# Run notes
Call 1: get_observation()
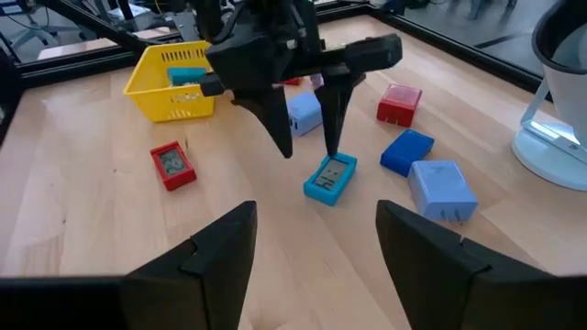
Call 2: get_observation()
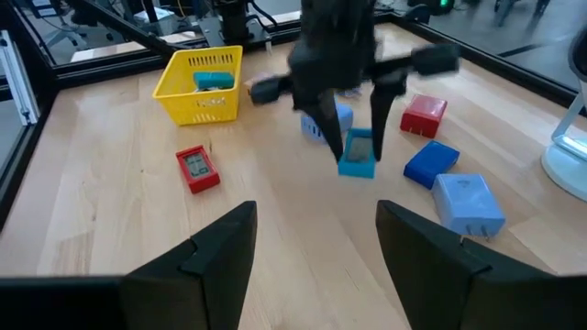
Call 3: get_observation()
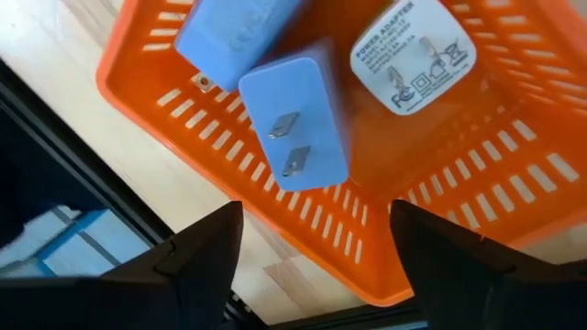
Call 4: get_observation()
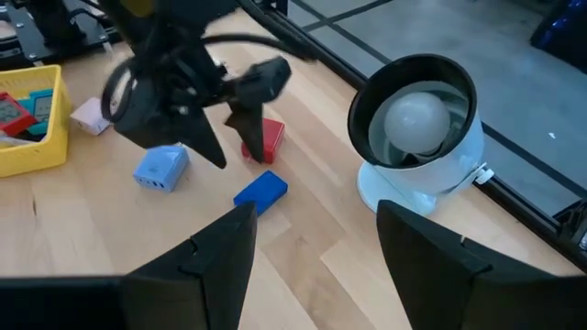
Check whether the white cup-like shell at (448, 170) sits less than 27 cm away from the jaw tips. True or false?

True

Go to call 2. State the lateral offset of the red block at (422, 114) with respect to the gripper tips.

15.4 cm to the right

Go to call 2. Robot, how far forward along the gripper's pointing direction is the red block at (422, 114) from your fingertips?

~28.0 cm

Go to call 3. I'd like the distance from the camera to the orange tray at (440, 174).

~15.0 cm

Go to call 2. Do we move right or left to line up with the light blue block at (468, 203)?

Right

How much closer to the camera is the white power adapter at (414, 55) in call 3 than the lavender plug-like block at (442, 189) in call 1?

16.5 cm

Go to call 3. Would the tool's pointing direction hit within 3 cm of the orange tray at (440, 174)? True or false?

False

